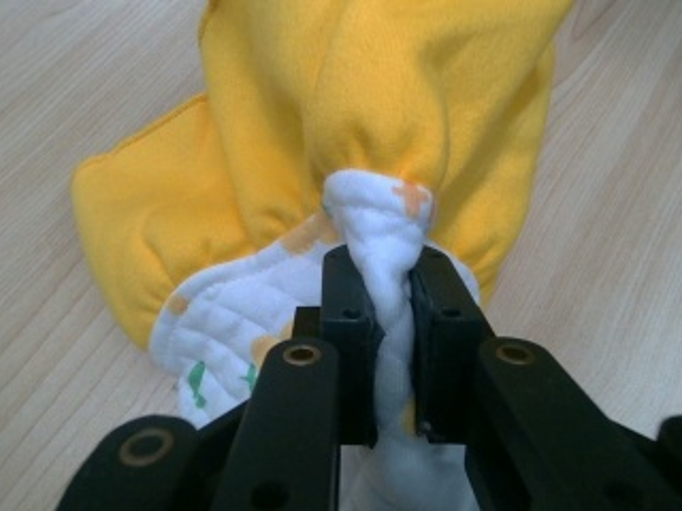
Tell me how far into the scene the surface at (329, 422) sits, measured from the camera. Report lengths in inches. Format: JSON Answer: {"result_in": 2.3}
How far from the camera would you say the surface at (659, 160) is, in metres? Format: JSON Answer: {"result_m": 0.217}
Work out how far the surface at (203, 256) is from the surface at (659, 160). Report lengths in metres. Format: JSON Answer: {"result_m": 0.211}
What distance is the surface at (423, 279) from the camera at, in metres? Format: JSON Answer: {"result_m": 0.088}
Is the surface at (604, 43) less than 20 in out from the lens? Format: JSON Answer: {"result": true}
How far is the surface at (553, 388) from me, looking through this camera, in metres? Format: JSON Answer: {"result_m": 0.064}
